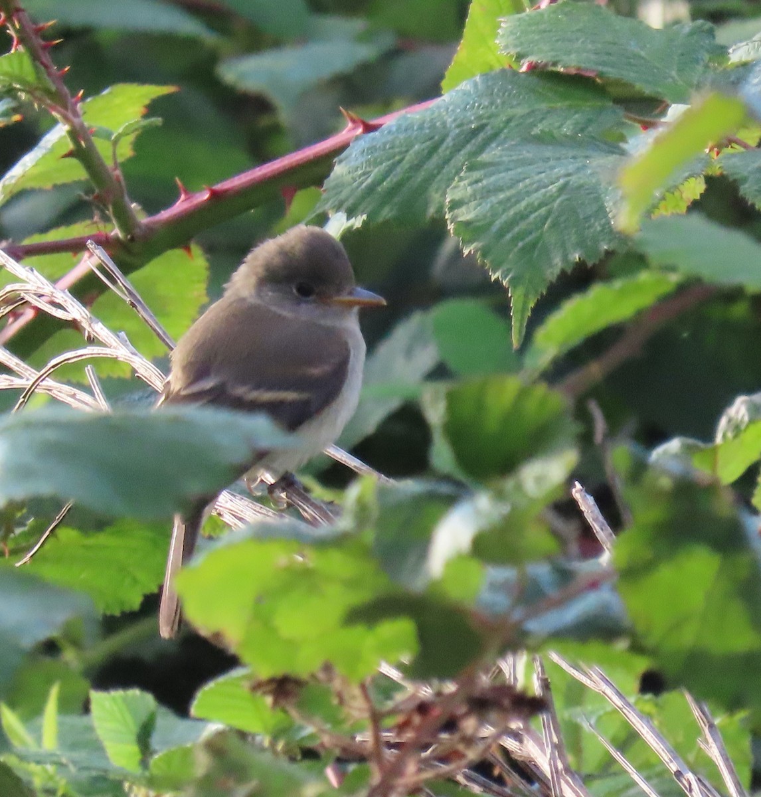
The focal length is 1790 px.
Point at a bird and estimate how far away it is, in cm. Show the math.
Location: (271, 362)
Edge pixels: (160, 633), (329, 234)
Span in the image = sqrt((329 - 160)^2 + (633 - 234)^2) = 433 px
True span ≈ 13.0 cm
Depth = focal length * true span / span in the image = 1790 * 13.0 / 433 = 53.7 cm
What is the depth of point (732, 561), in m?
0.27
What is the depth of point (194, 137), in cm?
68.7
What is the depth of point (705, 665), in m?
0.27
